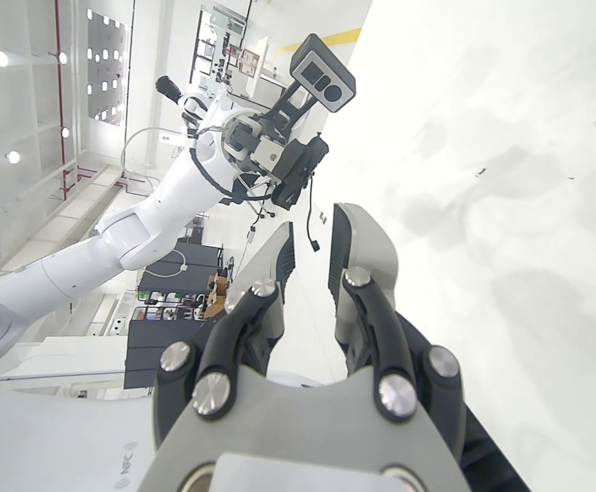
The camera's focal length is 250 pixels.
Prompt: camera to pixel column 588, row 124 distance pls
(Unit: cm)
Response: 18.6 centimeters

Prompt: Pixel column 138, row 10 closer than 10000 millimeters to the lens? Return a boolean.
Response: True

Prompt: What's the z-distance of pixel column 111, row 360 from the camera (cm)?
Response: 473.2 centimeters

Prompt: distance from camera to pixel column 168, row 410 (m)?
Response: 0.069 meters

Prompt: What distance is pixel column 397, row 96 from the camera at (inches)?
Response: 15.6 inches

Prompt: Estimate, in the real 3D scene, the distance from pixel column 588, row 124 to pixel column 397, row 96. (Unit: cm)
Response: 27.4 centimeters

